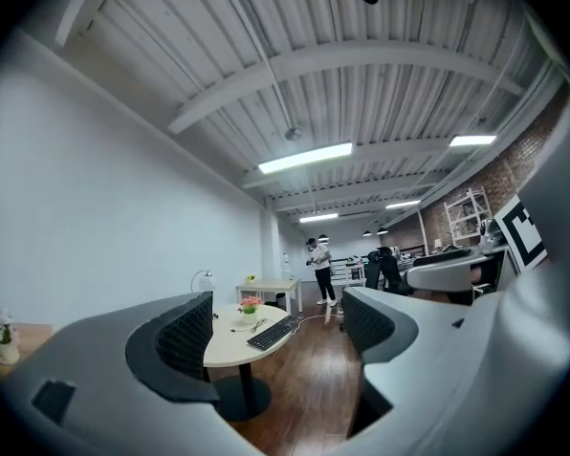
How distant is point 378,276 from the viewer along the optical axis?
5.707ft

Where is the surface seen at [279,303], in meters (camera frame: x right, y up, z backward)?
(-0.126, -1.946, -3.495)

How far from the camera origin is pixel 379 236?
5.438 meters

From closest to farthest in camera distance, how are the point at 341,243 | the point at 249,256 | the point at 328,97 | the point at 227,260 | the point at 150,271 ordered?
1. the point at 150,271
2. the point at 328,97
3. the point at 227,260
4. the point at 249,256
5. the point at 341,243

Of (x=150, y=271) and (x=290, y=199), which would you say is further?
(x=290, y=199)

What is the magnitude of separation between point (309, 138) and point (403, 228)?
19.579 feet

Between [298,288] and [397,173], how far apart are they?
3812 millimetres

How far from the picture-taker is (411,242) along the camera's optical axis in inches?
200.34

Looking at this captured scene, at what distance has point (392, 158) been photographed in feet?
6.764

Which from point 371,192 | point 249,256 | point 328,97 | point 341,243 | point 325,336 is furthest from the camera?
point 341,243

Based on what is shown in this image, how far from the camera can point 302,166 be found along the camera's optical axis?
7.932ft

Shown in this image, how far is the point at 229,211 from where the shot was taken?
2502 millimetres

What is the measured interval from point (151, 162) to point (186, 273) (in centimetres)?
135.5

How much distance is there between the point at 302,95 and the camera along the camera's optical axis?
129.5cm

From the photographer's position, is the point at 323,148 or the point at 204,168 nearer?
the point at 323,148

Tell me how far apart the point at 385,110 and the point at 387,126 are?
0.370 metres

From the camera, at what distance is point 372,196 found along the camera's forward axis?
460.6cm

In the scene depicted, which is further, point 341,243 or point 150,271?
point 341,243

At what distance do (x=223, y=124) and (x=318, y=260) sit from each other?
3210 millimetres

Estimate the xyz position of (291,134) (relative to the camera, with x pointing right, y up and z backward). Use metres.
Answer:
(0.068, 0.944, -1.287)

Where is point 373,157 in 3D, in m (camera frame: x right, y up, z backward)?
(1.524, 1.190, -2.089)

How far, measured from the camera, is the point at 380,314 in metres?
0.072

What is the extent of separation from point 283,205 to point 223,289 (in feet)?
9.156
